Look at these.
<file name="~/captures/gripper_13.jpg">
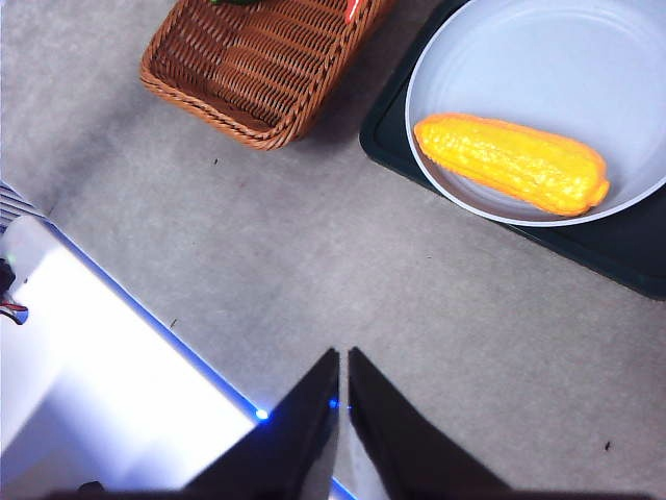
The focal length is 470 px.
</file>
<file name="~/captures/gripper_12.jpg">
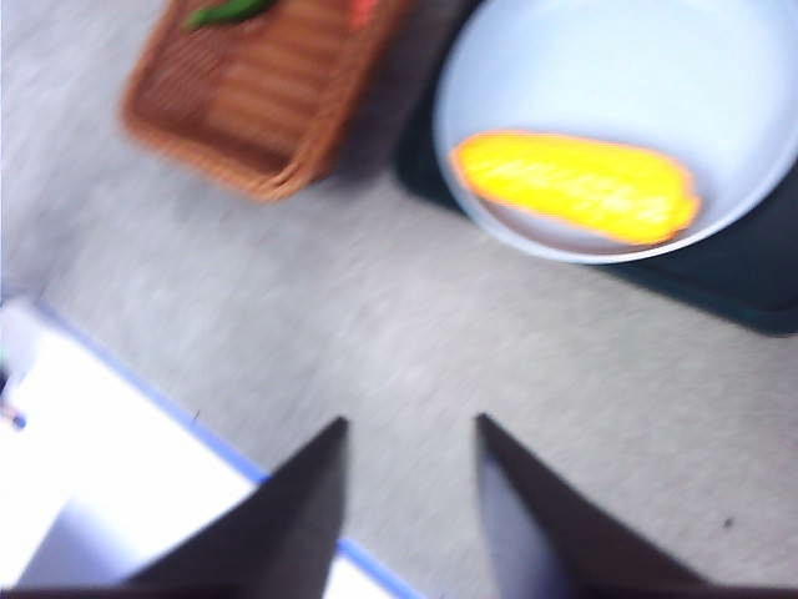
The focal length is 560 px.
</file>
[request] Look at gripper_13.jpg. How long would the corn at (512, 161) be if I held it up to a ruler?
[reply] 139 millimetres
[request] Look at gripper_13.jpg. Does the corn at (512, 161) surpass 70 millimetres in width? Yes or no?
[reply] No
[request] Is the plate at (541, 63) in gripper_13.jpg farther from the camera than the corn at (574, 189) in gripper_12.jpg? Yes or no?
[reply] Yes
